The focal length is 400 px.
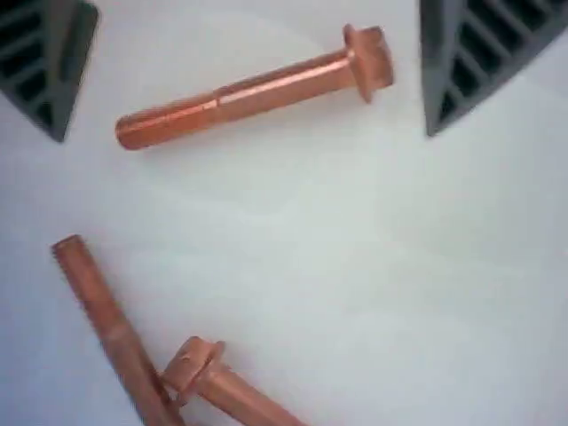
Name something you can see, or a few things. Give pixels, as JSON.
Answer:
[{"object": "copper bolt", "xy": [253, 89]}]

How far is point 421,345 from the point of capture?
8.91 inches

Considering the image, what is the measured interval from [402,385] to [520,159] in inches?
5.71

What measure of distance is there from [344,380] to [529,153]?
166 mm

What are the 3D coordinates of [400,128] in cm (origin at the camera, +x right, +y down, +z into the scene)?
(6.8, -4.9, 23.2)

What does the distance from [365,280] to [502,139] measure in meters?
0.114

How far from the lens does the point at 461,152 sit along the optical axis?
23.3 cm

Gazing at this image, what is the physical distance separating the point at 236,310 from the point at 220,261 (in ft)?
0.094

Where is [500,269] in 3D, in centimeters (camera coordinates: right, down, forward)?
(12.5, 3.3, 23.1)

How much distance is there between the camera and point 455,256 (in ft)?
0.759

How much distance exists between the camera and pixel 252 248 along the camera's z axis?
227 millimetres

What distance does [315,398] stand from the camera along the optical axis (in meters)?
0.220

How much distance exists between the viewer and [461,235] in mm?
232

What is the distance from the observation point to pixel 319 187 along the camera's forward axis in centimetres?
23.1

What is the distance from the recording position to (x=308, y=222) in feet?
0.754
